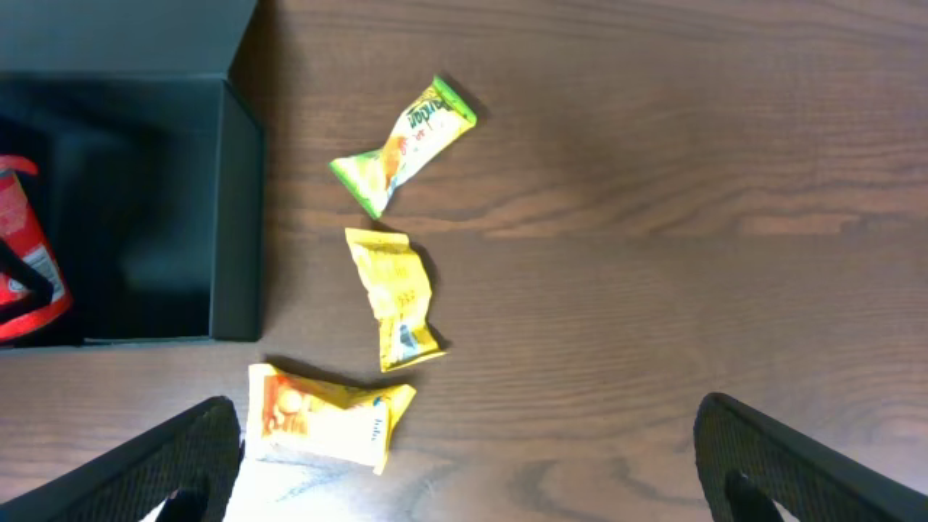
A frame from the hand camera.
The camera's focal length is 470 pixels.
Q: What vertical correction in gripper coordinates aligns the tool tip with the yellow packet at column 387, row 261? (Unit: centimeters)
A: Move the gripper 7.9 centimeters down.
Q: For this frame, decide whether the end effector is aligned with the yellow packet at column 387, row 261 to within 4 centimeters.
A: No
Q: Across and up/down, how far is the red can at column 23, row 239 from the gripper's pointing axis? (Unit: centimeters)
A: Move the gripper 27.2 centimeters left and 3.9 centimeters down.
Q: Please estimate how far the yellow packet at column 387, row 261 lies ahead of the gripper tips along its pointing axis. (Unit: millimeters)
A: Something like 251 millimeters.
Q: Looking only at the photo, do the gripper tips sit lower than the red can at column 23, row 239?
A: Yes.
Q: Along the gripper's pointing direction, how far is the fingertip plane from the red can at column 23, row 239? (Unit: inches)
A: The red can at column 23, row 239 is 7.6 inches ahead.
